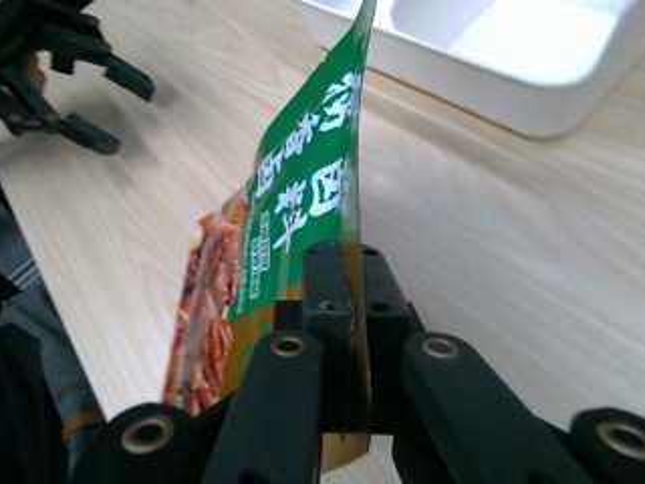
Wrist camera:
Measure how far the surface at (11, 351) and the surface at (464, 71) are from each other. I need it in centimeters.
About 42 cm, straight-line.
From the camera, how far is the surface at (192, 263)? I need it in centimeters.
About 28 cm.
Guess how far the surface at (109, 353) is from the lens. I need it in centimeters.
Roughly 27 cm from the viewpoint.
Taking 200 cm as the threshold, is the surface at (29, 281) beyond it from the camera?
No
